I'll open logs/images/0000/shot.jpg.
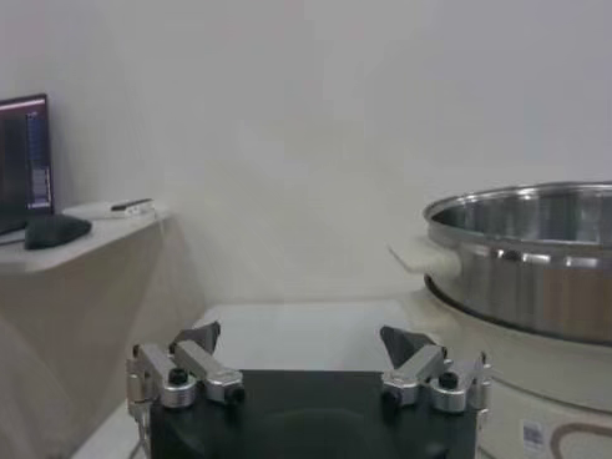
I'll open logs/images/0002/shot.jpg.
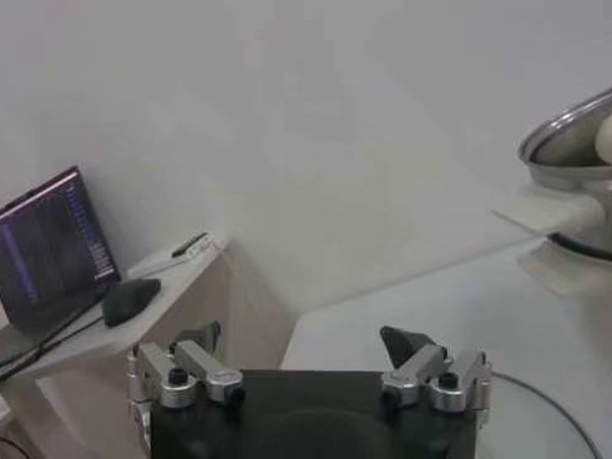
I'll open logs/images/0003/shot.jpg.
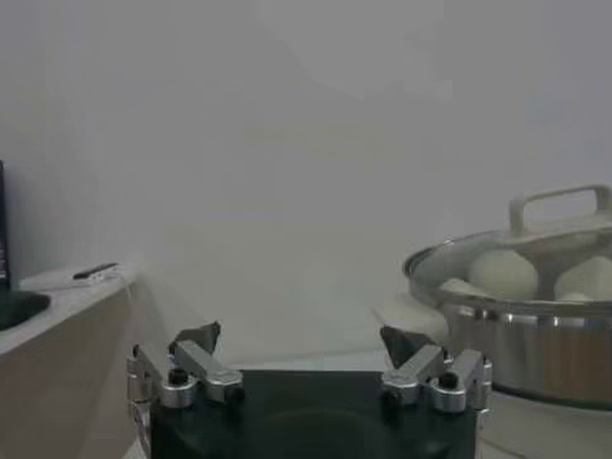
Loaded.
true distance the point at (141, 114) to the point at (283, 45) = 295 mm
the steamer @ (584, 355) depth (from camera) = 276 mm
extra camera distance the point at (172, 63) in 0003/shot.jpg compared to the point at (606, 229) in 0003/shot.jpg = 273 mm
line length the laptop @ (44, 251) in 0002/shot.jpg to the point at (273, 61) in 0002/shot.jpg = 667 mm
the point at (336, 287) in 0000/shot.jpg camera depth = 789 mm
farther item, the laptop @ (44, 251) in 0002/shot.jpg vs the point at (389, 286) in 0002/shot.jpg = the laptop @ (44, 251) in 0002/shot.jpg
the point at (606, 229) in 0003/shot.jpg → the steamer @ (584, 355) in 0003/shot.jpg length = 270 mm
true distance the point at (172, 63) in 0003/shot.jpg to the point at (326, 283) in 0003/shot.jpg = 497 mm
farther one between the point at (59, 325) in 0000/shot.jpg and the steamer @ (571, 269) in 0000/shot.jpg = the point at (59, 325) in 0000/shot.jpg
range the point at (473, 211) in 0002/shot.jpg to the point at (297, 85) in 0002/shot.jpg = 363 mm
